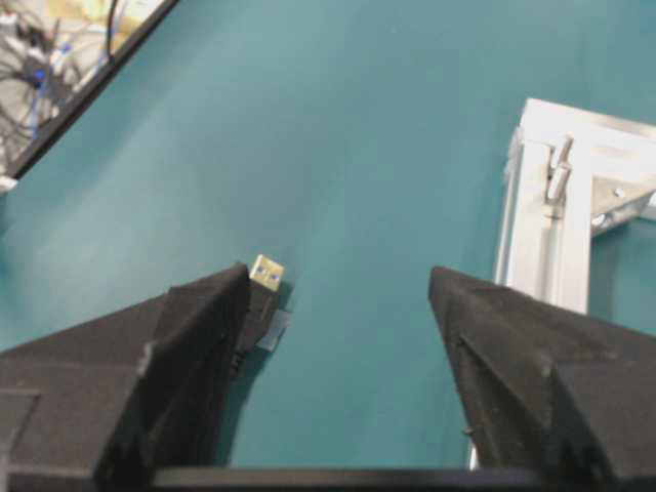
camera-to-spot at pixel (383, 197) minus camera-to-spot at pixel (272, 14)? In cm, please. -8.0 centimetres
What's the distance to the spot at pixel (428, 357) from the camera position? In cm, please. 24.7 centimetres
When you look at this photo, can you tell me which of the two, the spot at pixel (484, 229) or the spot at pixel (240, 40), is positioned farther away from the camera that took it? The spot at pixel (240, 40)
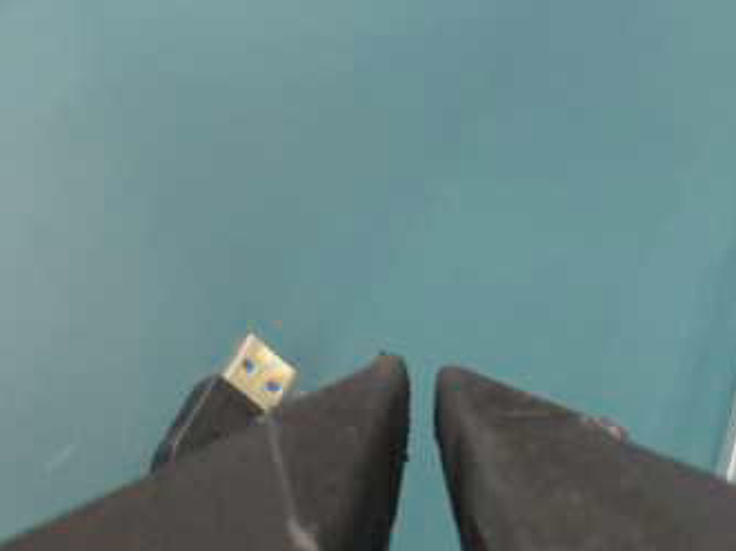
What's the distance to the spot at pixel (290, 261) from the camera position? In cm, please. 29.0 centimetres
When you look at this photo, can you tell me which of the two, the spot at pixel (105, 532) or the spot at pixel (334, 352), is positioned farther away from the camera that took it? The spot at pixel (334, 352)
